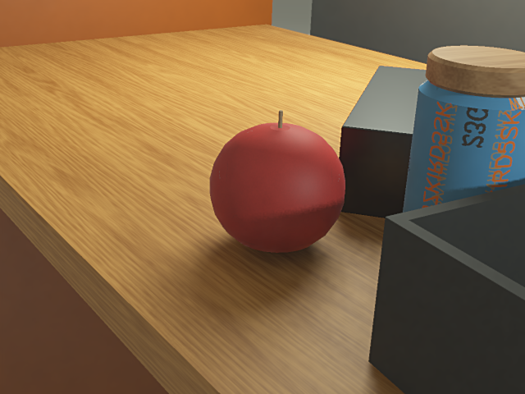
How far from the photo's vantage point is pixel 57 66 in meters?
0.85

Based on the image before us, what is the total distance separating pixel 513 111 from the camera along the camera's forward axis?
1.101ft

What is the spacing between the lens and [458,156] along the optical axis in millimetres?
349

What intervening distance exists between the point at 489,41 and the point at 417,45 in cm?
13.7

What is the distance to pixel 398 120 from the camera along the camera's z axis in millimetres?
465

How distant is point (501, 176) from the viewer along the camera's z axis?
349mm

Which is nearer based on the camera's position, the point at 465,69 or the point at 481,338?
the point at 481,338

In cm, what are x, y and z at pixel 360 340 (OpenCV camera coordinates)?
(4.8, 7.1, 33.3)

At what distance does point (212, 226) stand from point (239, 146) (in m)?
0.08

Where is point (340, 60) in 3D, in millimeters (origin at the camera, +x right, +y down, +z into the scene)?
(110, -191, 945)

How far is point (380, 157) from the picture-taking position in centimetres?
44.9

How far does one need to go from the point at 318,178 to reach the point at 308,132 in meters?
0.03

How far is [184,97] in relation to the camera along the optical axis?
0.74m

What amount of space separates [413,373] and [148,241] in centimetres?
19.5

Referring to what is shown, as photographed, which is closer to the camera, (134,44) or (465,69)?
(465,69)

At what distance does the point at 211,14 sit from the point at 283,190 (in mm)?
828

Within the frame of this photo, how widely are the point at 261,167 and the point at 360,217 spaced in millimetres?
120

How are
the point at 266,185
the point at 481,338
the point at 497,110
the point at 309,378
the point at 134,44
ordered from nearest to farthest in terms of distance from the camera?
the point at 481,338
the point at 309,378
the point at 497,110
the point at 266,185
the point at 134,44

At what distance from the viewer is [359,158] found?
453mm

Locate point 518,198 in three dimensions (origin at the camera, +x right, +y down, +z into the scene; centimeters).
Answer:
(12.1, 0.1, 31.8)

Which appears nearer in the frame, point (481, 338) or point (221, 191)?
point (481, 338)

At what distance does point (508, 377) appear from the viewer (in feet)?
0.79

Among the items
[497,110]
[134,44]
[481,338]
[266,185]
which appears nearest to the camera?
[481,338]
